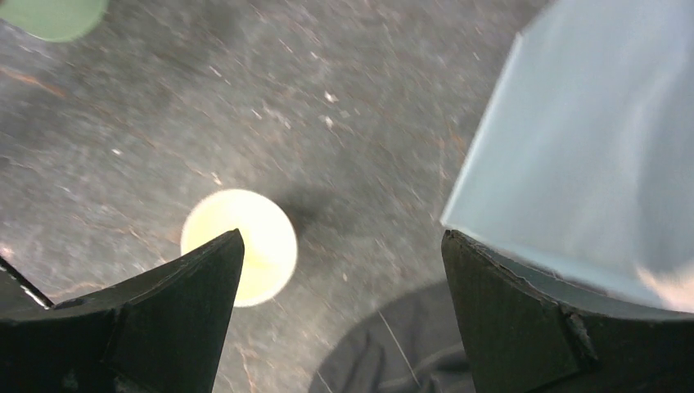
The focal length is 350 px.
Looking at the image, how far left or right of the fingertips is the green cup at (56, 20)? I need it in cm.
Around 27.4 centimetres left.
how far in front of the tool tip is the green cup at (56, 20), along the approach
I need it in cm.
26.1 centimetres forward.
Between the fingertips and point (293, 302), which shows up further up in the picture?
In the picture, the fingertips appear further up.
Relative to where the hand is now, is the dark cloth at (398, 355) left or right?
right
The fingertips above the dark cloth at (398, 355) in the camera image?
Yes.
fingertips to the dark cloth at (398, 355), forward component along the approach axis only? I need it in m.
Approximately 0.019 metres.
